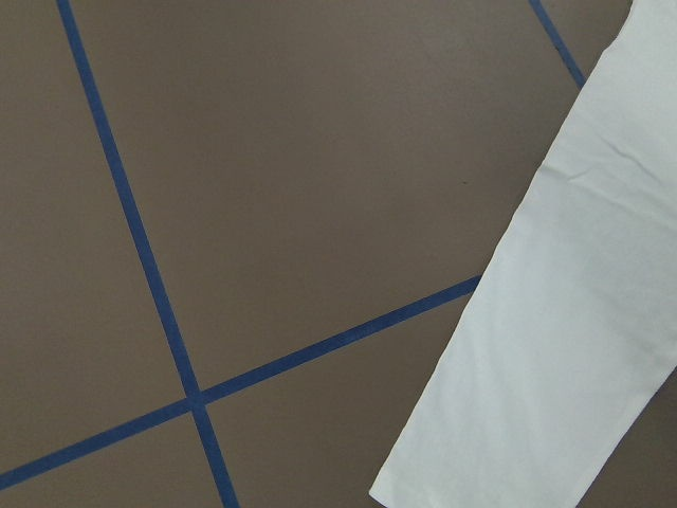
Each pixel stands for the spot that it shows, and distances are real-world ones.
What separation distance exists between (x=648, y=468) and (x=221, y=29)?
488mm

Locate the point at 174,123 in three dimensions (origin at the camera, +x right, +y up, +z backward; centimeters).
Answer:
(-13.5, 10.9, -40.2)

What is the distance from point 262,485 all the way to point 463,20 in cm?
42.2

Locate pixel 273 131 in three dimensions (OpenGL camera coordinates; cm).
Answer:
(-5.4, 10.3, -40.6)

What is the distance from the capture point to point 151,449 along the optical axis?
13.32 inches

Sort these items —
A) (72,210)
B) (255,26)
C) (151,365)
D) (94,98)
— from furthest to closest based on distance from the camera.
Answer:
(255,26) > (94,98) > (72,210) > (151,365)

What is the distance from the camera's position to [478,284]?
38.5cm

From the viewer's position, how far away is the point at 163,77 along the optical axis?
41.2 centimetres

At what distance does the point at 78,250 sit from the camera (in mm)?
370

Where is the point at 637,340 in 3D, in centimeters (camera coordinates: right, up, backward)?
(23.2, -6.5, -38.1)

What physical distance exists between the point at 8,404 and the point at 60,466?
57mm

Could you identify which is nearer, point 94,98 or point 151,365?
point 151,365

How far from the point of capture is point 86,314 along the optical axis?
1.176ft

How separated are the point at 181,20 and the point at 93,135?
0.128 m

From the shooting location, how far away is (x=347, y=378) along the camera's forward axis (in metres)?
0.360

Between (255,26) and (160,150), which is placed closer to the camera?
(160,150)

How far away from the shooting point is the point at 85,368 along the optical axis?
349 millimetres

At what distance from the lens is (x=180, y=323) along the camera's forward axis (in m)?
0.362

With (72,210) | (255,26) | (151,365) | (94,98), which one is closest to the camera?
(151,365)

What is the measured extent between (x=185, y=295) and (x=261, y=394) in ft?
0.302

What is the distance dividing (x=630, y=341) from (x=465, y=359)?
0.434ft

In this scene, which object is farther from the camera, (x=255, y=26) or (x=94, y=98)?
(x=255, y=26)

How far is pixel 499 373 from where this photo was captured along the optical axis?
0.368 meters
